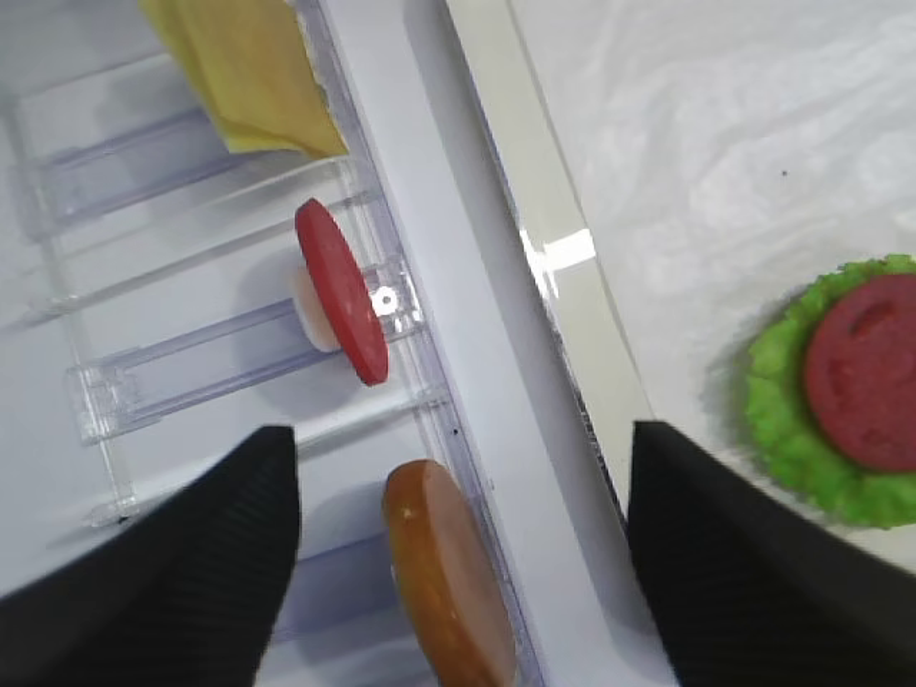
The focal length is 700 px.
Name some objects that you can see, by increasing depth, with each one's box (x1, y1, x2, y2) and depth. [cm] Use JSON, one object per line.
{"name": "brown bread bun", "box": [382, 459, 517, 687], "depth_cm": 24.3}
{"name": "red tomato slice", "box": [295, 199, 389, 385], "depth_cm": 28.0}
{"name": "yellow cheese slice", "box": [140, 0, 346, 159], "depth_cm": 28.7}
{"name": "red tomato slice", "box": [804, 275, 916, 472], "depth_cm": 29.9}
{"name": "green lettuce leaf", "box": [746, 255, 916, 528], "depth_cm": 31.1}
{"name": "white tray", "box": [449, 0, 916, 572], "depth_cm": 33.8}
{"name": "white tray", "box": [0, 0, 542, 687], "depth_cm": 36.1}

